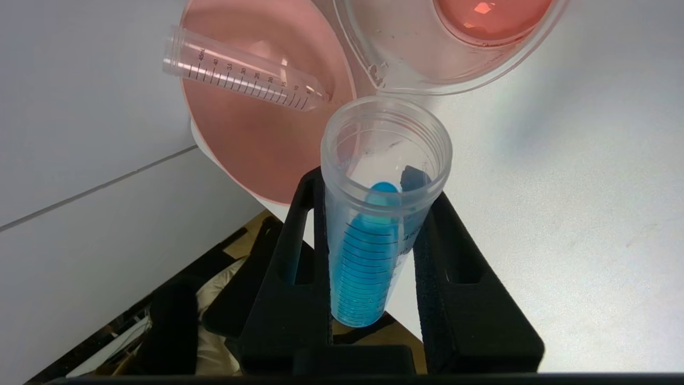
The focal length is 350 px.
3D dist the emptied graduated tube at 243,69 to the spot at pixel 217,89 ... 0.05 meters
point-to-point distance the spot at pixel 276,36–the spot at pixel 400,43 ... 0.09 meters
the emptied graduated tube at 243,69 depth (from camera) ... 0.23 meters
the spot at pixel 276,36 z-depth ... 0.25 meters
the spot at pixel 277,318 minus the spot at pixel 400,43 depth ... -0.16 meters
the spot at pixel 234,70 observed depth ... 0.22 meters
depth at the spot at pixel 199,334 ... 0.88 meters
